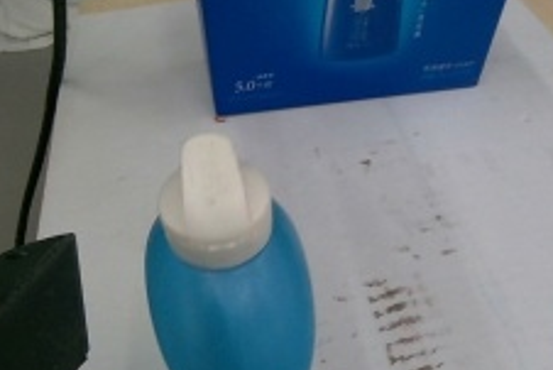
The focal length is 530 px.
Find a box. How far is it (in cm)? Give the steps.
Position in the image: (348, 15)
Endpoints: (204, 23), (495, 23)
Span in pixels = 495 - 204 = 291 px
Physical span ~ 24.0 cm
Distance = focal length * physical span / span in pixels = 530 * 24.0 / 291 = 43.7 cm
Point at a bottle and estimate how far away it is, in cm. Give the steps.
Position in the image: (226, 265)
Endpoints: (158, 340), (312, 309)
Span in pixels = sqrt((312 - 158)**2 + (340 - 309)**2) = 157 px
Physical span ~ 4.9 cm
Distance = focal length * physical span / span in pixels = 530 * 4.9 / 157 = 16.5 cm
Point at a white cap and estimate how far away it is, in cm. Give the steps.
Position in the image: (216, 194)
Endpoints: (178, 170), (255, 253)
Span in pixels = sqrt((255 - 178)**2 + (253 - 170)**2) = 113 px
Physical span ~ 3.1 cm
Distance = focal length * physical span / span in pixels = 530 * 3.1 / 113 = 14.5 cm
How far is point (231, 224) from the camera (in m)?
0.14
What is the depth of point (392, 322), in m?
0.34
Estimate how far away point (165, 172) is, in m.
0.43
